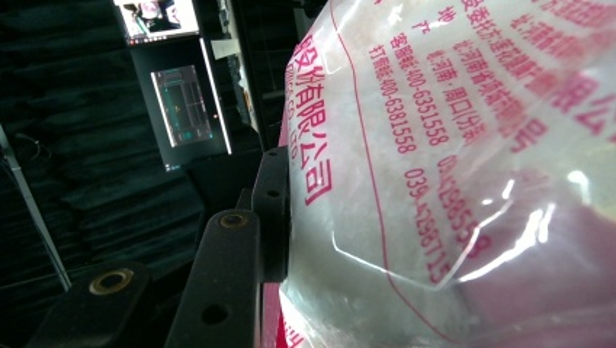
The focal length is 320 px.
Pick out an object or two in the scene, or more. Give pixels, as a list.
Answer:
- bag (451, 158)

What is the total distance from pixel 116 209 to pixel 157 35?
0.988 m

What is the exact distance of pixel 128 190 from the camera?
178.4 cm

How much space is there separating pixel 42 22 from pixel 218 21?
2.775ft

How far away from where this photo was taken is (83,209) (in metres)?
1.758

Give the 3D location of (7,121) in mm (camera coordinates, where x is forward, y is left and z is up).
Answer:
(1584, 1516, 270)

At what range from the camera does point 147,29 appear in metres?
1.517

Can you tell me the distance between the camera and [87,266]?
71.91 inches

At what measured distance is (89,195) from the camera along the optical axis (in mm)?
1747

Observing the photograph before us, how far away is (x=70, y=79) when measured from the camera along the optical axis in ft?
5.240

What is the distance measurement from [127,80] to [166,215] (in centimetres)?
77.4

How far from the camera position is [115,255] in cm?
184.5

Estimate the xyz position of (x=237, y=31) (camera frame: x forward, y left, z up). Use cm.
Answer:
(122.5, 27.5, 55.9)

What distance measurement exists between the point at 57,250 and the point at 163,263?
1.873ft

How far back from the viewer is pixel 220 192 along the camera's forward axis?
1.708 m

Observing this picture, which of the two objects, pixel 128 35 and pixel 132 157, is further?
pixel 132 157
